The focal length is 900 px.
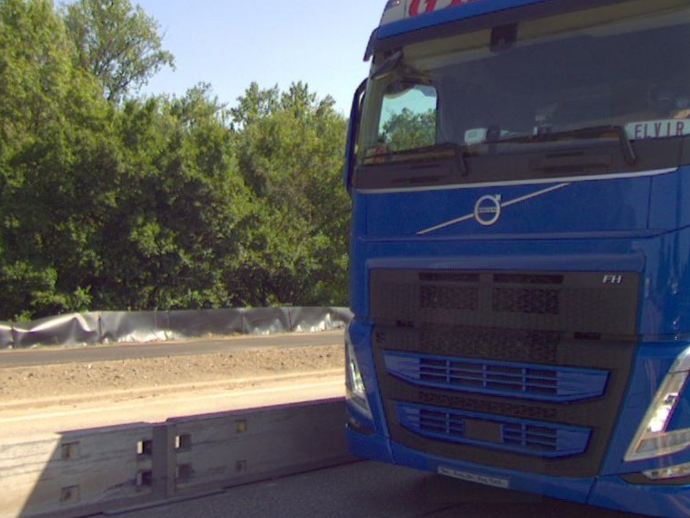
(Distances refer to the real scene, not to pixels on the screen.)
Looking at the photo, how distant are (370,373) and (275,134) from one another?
24.2 m

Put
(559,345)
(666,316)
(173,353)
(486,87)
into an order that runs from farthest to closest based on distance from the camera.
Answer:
(173,353) → (486,87) → (559,345) → (666,316)

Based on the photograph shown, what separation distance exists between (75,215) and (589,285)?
590 inches

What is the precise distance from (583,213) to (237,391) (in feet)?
22.5

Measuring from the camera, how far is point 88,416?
914 cm

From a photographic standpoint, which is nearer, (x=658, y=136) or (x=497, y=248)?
(x=658, y=136)

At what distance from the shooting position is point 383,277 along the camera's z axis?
20.3 feet

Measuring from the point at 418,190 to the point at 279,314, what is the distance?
14.7 metres

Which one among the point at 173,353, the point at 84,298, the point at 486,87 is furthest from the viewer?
the point at 84,298

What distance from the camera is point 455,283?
5.88m

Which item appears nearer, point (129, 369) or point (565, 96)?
point (565, 96)

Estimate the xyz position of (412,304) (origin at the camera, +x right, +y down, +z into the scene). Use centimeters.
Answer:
(42, 29, 602)

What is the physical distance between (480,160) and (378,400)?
1753mm

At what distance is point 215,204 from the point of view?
62.0 feet

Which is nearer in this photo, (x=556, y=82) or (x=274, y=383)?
(x=556, y=82)

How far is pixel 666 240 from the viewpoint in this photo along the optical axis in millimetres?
5000

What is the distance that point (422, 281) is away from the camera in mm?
5994

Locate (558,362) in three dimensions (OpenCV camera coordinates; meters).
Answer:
(1.19, 0.57, 5.35)

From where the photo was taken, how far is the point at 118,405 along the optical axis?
390 inches

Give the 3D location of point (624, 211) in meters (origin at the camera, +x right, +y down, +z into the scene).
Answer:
(1.48, -0.24, 5.14)

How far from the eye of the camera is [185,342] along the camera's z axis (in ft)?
51.8

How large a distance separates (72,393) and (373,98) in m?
5.47

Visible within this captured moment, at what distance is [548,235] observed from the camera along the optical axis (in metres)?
5.42
